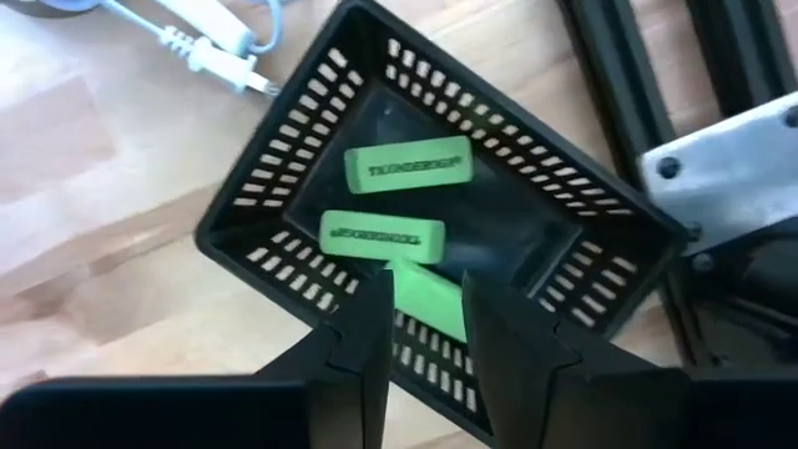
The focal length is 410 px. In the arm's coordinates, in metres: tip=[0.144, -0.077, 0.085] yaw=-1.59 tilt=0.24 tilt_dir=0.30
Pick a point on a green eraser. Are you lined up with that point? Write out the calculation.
Green eraser: pixel (425, 297)
Spot straight below the gripper: (433, 238)
Gap right in the image: about -0.003 m
Gap up in the image: about -0.028 m
Image right, in the arm's axes = (cos(yaw), sin(yaw)) = (cos(-1.59), sin(-1.59)) = (-0.019, -1.000)
Image up, in the arm's axes = (-sin(yaw), cos(yaw)) = (1.000, -0.019)
Move = gap right * image right + gap up * image up = -0.003 * (-0.019, -1.000) + (-0.028) * (1.000, -0.019) = (-0.028, 0.004) m
Target = tip + move = (0.144, -0.077) + (-0.028, 0.004) = (0.116, -0.073) m
Length of the move = sqrt((-0.028)^2 + 0.004^2) = 0.028 m
Lined up (within 0.02 m)? 0.028 >= 0.02, so no
